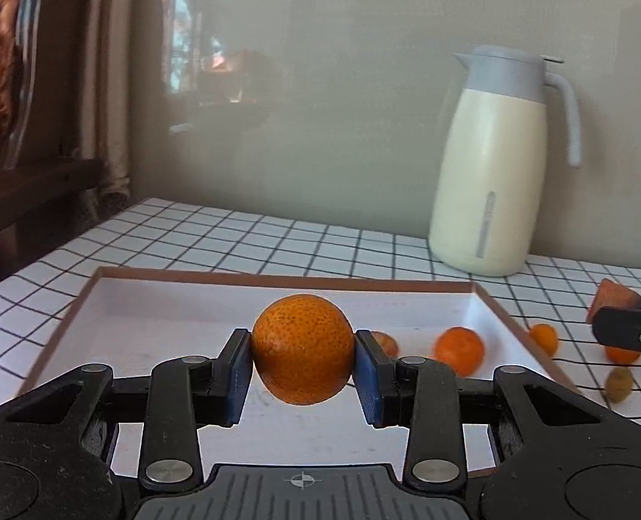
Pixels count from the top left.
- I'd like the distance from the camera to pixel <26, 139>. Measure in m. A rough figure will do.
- 0.51 metres or so.
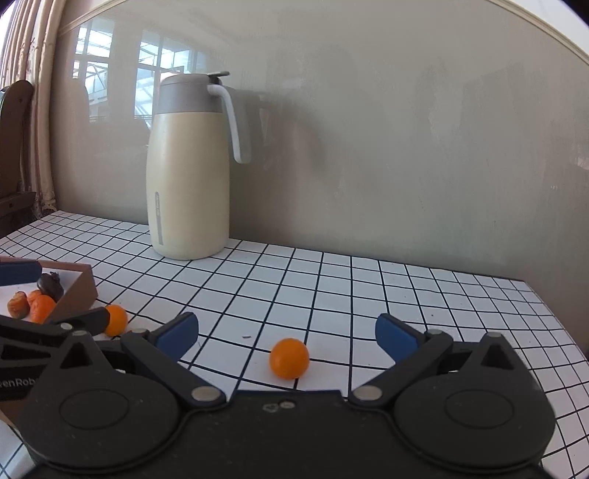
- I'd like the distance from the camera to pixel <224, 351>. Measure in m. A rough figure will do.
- 0.25 metres or so.
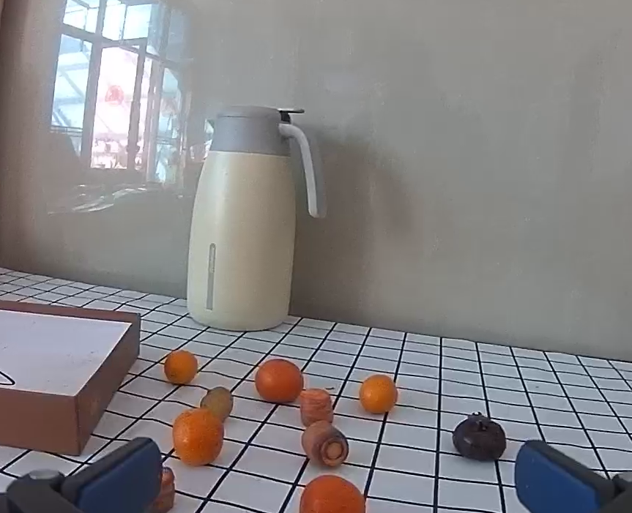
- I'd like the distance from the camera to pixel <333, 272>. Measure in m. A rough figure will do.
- 0.78 metres or so.
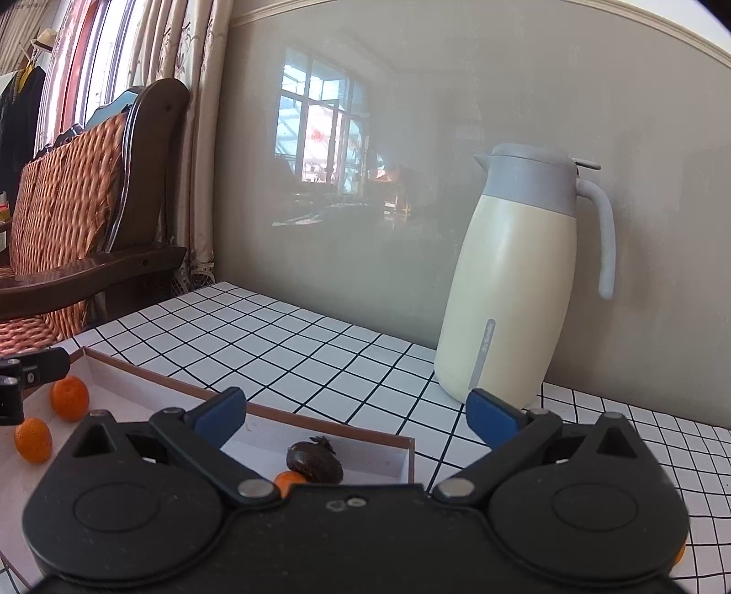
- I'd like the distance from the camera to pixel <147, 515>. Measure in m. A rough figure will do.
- 0.04 metres or so.
